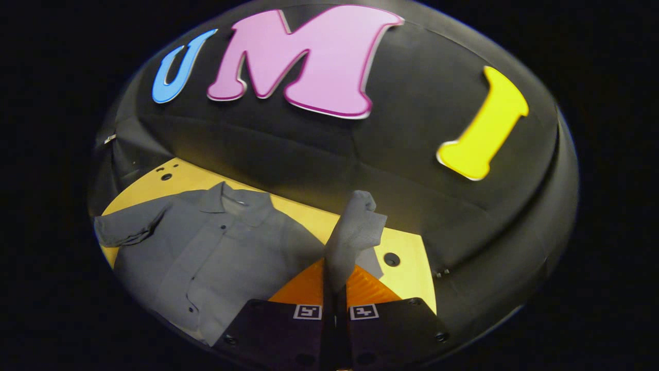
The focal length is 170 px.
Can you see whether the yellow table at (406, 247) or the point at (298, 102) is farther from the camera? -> yellow table at (406, 247)
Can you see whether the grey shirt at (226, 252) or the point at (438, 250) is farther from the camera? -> point at (438, 250)
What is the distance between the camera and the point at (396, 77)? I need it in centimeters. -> 19.9
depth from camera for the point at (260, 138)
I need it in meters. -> 0.337
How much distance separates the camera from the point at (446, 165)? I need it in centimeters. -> 29.9
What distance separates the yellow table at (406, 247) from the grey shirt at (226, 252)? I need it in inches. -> 20.1
